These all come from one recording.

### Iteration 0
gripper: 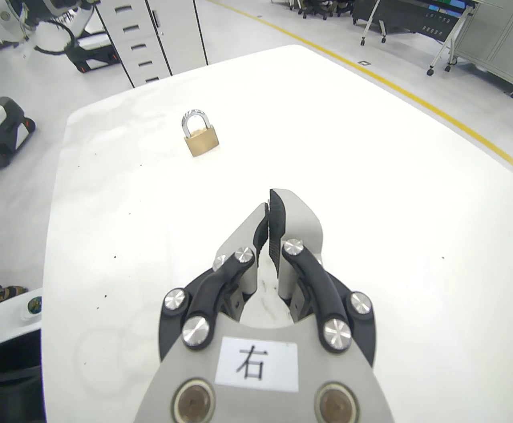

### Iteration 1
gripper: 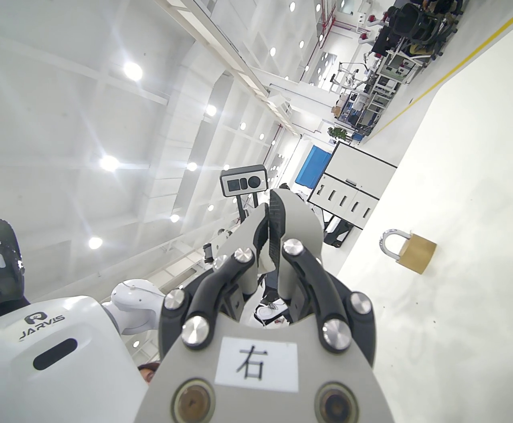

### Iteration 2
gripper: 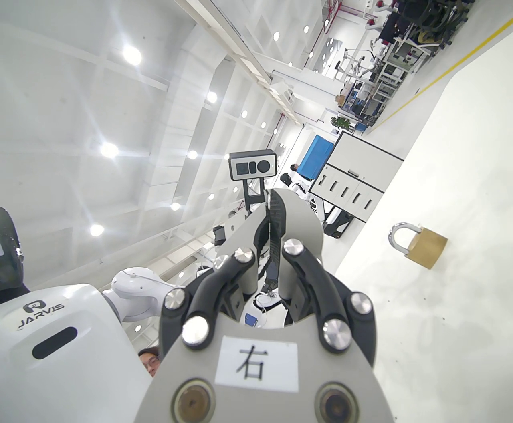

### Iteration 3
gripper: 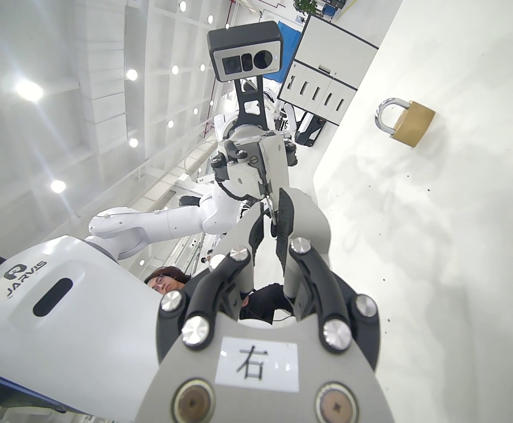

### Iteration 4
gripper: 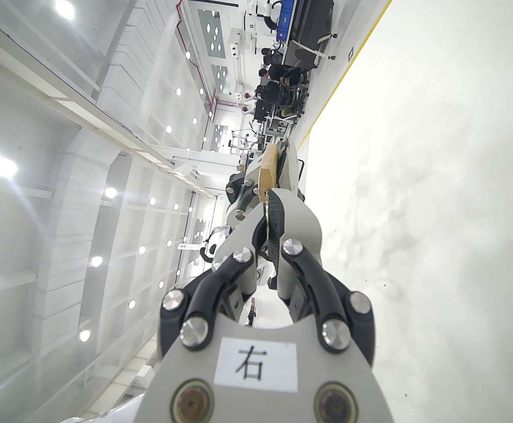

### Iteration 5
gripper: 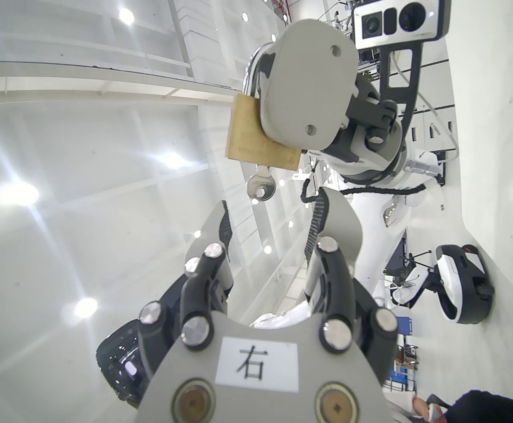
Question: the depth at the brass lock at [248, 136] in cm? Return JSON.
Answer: {"value_cm": 12.6}

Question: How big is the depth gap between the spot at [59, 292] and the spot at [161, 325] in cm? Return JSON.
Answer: {"value_cm": 192.8}

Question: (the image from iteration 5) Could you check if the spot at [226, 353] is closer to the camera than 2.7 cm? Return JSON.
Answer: {"value": false}

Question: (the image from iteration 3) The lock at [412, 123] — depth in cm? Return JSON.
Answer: {"value_cm": 21.5}

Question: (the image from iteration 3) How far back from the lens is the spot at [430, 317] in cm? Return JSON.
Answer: {"value_cm": 14.7}

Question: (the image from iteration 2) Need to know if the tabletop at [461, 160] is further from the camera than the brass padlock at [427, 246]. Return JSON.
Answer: {"value": true}

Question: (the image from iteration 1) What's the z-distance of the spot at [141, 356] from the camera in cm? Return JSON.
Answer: {"value_cm": 474.9}

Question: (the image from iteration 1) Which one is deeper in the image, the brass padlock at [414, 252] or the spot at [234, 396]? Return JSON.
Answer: {"value": "brass padlock at [414, 252]"}

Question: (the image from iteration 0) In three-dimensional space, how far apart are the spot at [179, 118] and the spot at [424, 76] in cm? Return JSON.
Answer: {"value_cm": 269.0}

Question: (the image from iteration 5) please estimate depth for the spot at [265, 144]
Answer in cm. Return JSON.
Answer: {"value_cm": 13.4}

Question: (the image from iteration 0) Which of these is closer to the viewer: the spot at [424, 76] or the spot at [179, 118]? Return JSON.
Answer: {"value": "spot at [179, 118]"}

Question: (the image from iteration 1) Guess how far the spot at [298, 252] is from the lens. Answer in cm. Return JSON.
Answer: {"value_cm": 9.8}

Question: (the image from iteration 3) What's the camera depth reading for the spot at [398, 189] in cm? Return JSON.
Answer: {"value_cm": 23.4}

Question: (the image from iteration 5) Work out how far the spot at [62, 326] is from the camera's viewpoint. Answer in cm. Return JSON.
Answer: {"value_cm": 197.0}

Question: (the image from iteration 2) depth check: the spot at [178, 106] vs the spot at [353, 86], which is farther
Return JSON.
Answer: {"value": "spot at [353, 86]"}

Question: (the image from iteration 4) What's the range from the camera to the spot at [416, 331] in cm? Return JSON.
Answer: {"value_cm": 19.2}

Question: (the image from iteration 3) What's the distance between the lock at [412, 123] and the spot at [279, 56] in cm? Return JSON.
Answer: {"value_cm": 16.9}

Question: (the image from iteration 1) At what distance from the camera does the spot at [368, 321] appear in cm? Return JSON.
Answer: {"value_cm": 7.7}

